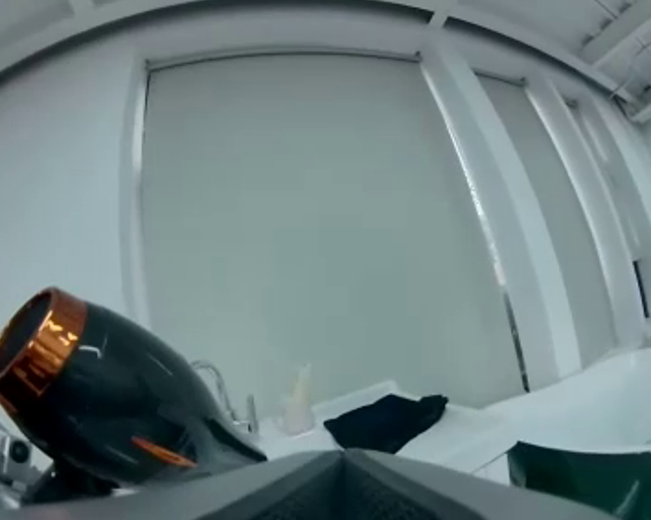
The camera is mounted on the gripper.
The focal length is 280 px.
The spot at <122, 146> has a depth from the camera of 932 mm.
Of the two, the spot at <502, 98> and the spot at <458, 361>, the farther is the spot at <502, 98>.
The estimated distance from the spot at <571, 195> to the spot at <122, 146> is 2490 mm.
